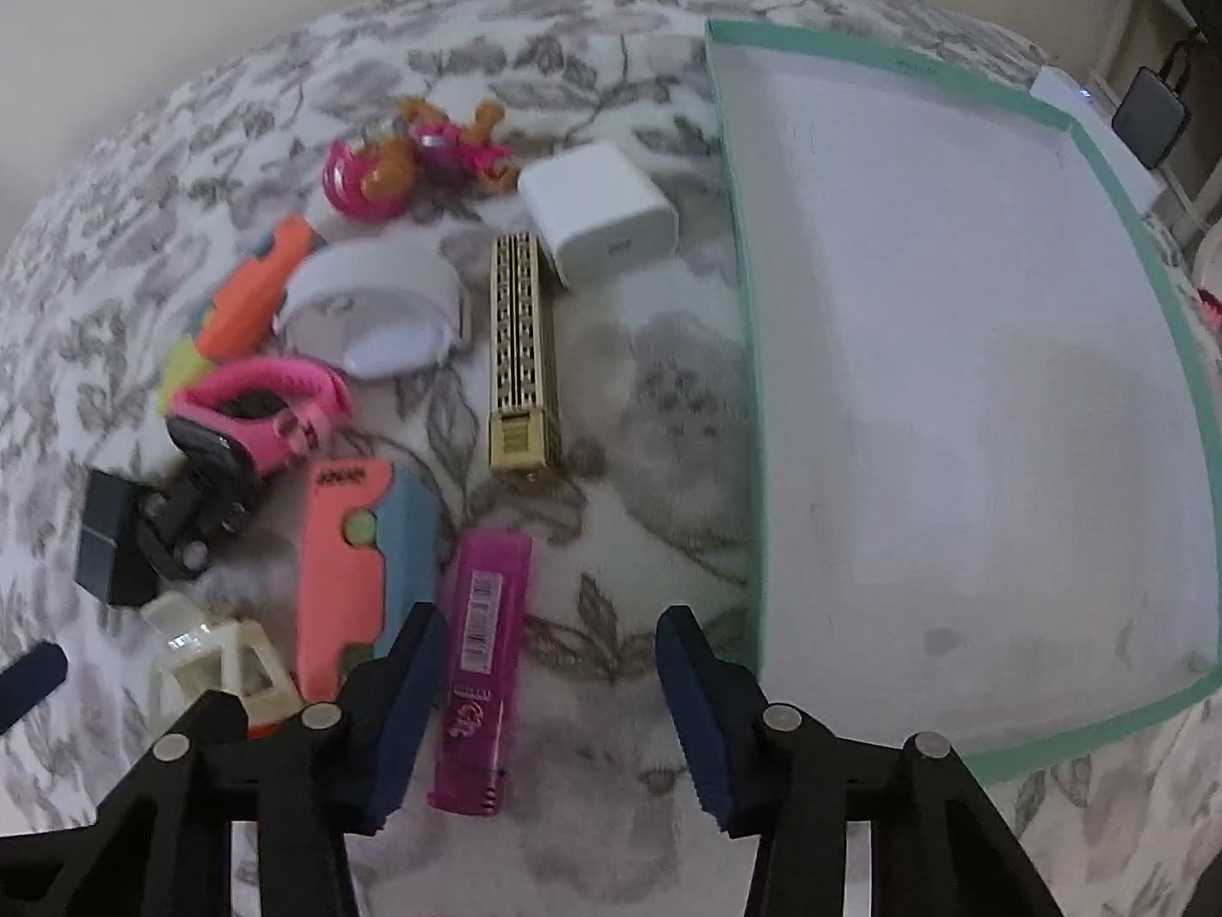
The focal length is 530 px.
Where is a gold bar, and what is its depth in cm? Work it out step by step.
Pixel: (518, 351)
Edges: (490, 353), (553, 353)
Size in the image = 553 − 490 = 63 px
Real size ≈ 1.8 cm
Distance from the camera = focal length × real size ÷ size in the image = 530 × 1.8 ÷ 63 = 15.1 cm
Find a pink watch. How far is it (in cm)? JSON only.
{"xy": [261, 403], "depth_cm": 16.9}
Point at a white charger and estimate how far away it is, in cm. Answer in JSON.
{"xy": [597, 214], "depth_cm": 14.9}
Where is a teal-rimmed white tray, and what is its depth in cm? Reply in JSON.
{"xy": [967, 401], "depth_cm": 13.3}
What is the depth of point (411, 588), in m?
0.14
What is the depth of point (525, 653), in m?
0.14
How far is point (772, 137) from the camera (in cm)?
17.7
